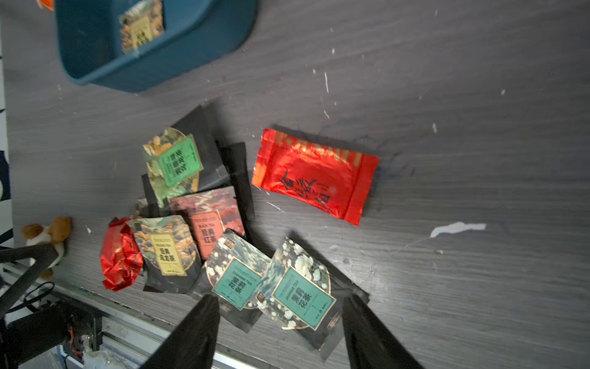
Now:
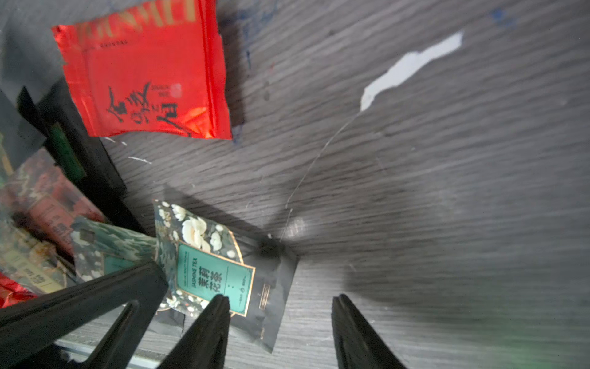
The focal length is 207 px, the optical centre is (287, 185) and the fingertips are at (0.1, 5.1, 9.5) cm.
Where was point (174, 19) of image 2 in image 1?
[346, 161]
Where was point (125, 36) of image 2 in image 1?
[312, 154]
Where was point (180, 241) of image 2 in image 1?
[291, 267]
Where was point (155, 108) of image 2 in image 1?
[315, 193]
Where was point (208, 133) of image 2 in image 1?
[342, 217]
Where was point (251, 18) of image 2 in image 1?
[383, 172]
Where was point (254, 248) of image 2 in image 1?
[340, 287]
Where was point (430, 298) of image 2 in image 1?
[446, 349]
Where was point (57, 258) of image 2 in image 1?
[194, 249]
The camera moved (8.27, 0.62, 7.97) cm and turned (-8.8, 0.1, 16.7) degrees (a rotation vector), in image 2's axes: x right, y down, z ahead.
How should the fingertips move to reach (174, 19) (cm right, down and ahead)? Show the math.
In image 1: (346, 161)
Lens distortion: small
With the camera's turn undone = (346, 161) rotated by (8.8, -0.1, -16.7) degrees = (333, 112)
Shift in x = 333 - 174 = 159 px
Pixels from centre = 333 - 287 = 46 px
Depth = (focal length * move right - pixels from centre * move ahead) / shift = (207 * 8.27 - 46 * 7.97) / 159 = (1711.89 - 366.62) / 159 = 1345.27 / 159 = 8.5 cm
Right of the camera: about -4.6 cm
Down from the camera: about -6.4 cm
Offset = (right, down, depth) - fingertips = (-4.6, -6.4, 8.5) - (0.1, 5.1, 9.5) = (-4.7, -11.5, -1.0) cm
Between the fingers? no
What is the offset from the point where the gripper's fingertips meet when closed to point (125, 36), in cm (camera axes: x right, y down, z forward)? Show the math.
In image 1: (312, 154)
Lens distortion: small
With the camera's turn undone = (312, 154) rotated by (8.8, -0.1, -16.7) degrees = (298, 115)
Shift in x = 298 - 125 = 173 px
Pixels from centre = 298 - 287 = 11 px
Depth = (focal length * move right - pixels from centre * move ahead) / shift = (207 * 8.27 - 11 * 7.97) / 173 = (1711.89 - 87.67) / 173 = 1624.22 / 173 = 9.4 cm
Right of the camera: about -7.3 cm
Down from the camera: about -6.3 cm
Offset = (right, down, depth) - fingertips = (-7.3, -6.3, 9.4) - (0.1, 5.1, 9.5) = (-7.4, -11.4, -0.1) cm
Between the fingers? no
